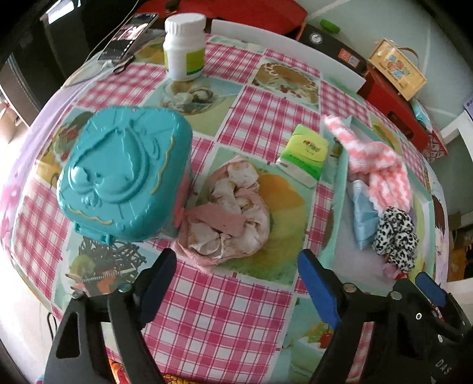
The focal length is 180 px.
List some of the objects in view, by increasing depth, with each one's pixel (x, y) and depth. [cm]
teal plastic box: [126, 177]; 7.5 cm
pink crumpled cloth: [234, 223]; 14.7 cm
teal plastic tray: [341, 254]; 17.0 cm
pink striped towel: [376, 163]; 17.2 cm
green tissue pack: [303, 158]; 17.3 cm

